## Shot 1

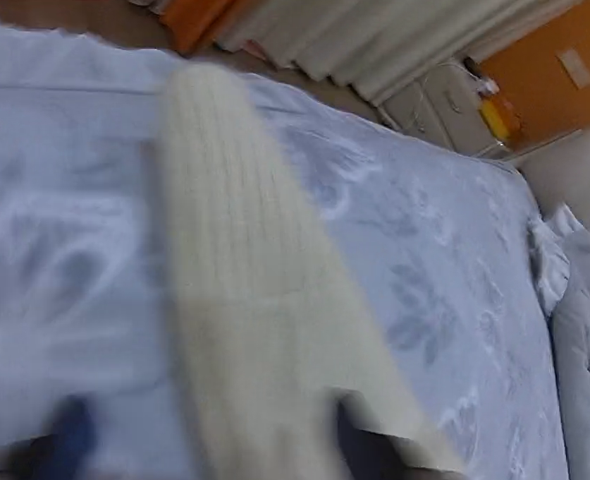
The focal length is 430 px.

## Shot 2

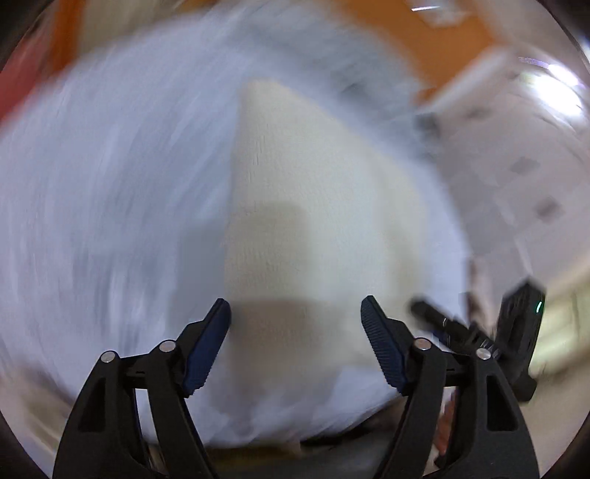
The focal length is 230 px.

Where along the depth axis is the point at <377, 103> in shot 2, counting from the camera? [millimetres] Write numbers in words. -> nine hundred eighty-eight millimetres
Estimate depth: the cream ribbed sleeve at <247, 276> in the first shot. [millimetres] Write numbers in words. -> one hundred thirty-five millimetres
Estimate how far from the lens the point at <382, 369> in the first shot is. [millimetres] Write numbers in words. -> one hundred fifty-nine millimetres
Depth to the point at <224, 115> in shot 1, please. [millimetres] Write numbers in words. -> one hundred thirty-nine millimetres
